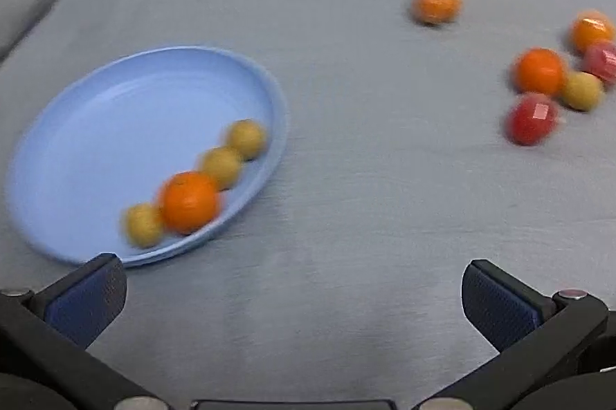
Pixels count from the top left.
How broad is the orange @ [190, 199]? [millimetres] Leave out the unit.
36
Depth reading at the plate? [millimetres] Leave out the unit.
373
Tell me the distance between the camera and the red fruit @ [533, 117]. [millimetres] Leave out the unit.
300
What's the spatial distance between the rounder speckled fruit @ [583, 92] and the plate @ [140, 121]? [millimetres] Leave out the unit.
317
